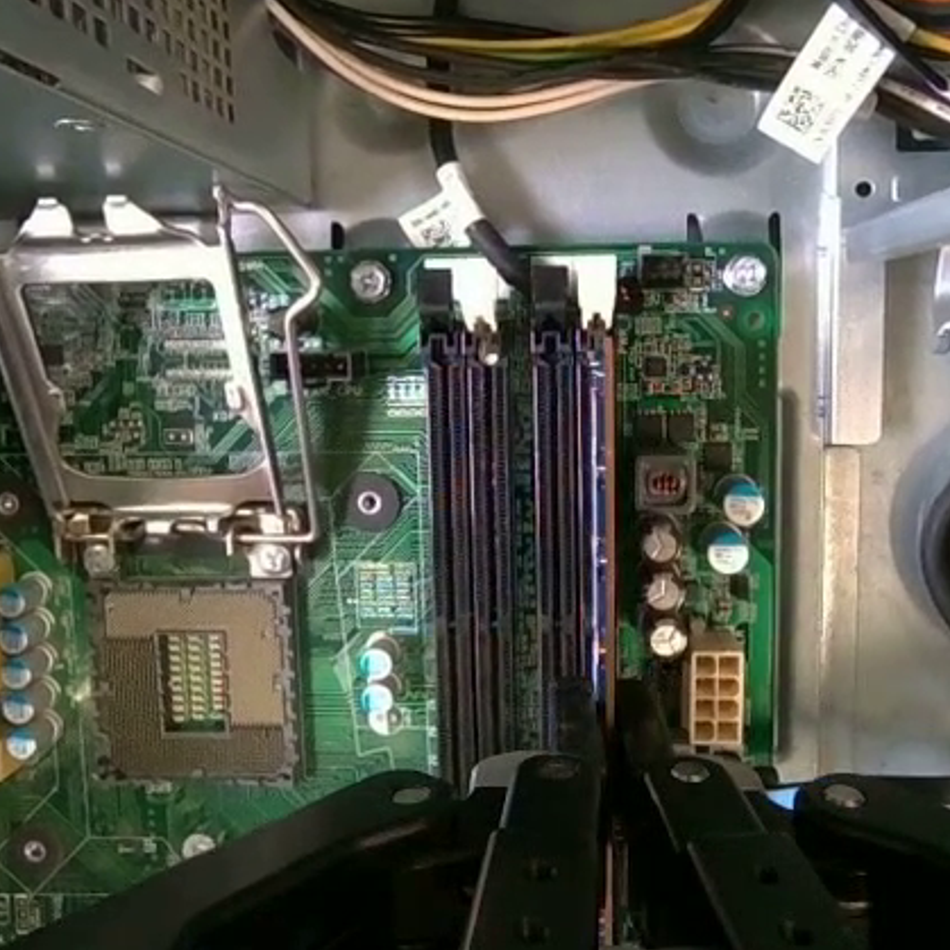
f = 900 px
### Which has the larger distance to the camera, the ram or the open processor socket?
A. the ram B. the open processor socket
B

### need width of the open processor socket
A. 76 mm B. 280 mm C. 146 mm D. 39 mm
D

### Report the point-to-point distance between the ram @ column 604, row 533 and the green motherboard @ column 713, row 397.
A. 37 mm B. 56 mm
A

